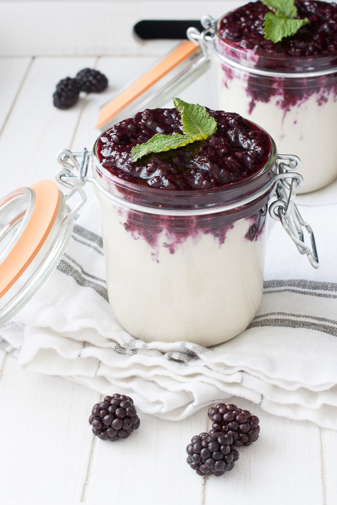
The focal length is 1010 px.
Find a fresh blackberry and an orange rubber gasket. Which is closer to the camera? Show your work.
Fresh blackberry: pixel (211, 454), depth ≈ 43.1 cm
Orange rubber gasket: pixel (145, 81), depth ≈ 58.5 cm
Compare the depths: 43.1 < 58.5
Closer to the camera: fresh blackberry
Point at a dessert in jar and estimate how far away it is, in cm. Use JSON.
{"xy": [185, 225], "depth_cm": 43.5}
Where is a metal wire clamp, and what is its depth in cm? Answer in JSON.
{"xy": [291, 210], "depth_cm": 47.0}
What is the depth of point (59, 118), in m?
0.711
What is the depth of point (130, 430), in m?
0.447
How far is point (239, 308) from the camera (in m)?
0.477
